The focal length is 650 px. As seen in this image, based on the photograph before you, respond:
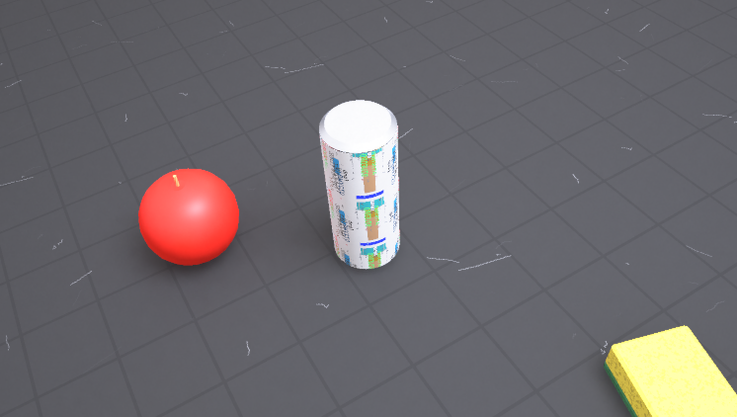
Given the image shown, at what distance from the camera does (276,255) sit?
0.530 meters

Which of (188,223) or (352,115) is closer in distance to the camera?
(352,115)

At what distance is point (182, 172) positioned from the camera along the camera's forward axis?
0.501 m

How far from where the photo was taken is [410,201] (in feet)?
1.850

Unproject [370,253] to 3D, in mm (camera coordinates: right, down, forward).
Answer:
(2, 34, 496)

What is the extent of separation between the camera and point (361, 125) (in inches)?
16.94

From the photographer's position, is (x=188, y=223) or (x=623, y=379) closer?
(x=623, y=379)

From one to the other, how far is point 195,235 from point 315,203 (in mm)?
123

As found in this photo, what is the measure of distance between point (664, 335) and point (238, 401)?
0.290 m

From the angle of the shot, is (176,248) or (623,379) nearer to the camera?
(623,379)

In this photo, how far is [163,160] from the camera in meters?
0.614

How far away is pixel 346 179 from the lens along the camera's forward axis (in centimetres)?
43.8

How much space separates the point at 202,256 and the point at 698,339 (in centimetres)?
36.7

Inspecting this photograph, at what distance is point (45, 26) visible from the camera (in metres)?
0.790

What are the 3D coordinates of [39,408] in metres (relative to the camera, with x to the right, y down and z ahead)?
(-0.230, 0.140, 0.449)

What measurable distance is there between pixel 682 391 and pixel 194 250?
346 mm

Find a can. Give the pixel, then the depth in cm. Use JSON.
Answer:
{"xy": [362, 182], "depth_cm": 43.8}

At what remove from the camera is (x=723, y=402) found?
402 mm
